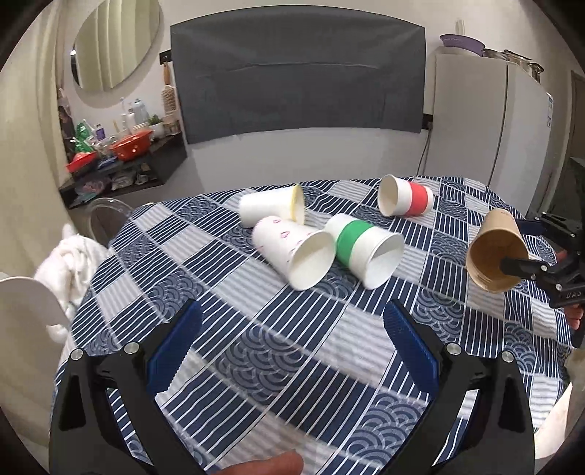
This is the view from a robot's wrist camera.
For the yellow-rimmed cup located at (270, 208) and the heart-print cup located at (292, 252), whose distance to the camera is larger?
the yellow-rimmed cup

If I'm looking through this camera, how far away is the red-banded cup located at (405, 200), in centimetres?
33.2 centimetres

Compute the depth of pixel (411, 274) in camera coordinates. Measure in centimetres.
27.1 centimetres

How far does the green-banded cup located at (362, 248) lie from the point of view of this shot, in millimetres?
232 millimetres

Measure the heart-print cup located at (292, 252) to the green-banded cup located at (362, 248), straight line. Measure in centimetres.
7.5 centimetres

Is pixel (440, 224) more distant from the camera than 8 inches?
yes

